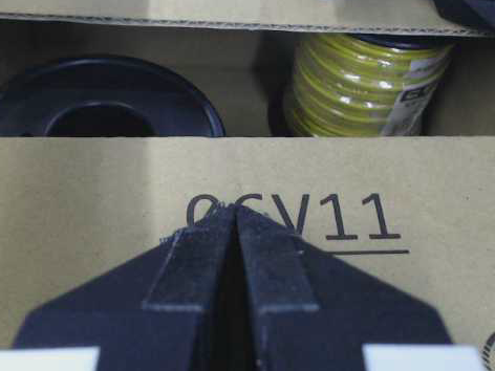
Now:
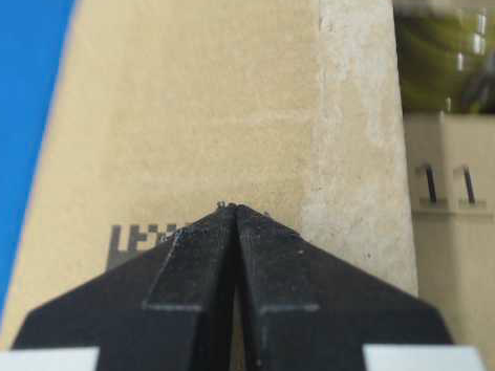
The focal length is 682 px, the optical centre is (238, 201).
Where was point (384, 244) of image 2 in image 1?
hidden
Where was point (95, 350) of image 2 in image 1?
on the gripper
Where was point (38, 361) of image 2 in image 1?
on the gripper
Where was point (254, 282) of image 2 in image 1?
on the gripper
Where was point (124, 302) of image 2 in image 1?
on the gripper
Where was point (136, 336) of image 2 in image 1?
on the gripper
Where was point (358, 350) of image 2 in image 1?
on the gripper
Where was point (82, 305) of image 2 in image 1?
on the gripper
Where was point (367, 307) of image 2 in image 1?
on the gripper
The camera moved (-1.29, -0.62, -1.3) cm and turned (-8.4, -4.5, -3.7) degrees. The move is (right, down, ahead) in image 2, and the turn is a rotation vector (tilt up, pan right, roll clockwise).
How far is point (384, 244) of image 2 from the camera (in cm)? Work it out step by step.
Match in image 1: hidden, so can't triangulate
Depth ≈ 15.1 cm
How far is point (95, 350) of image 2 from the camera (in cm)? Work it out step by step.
Match in image 1: it moves with the camera, so can't triangulate
Depth ≈ 8.5 cm
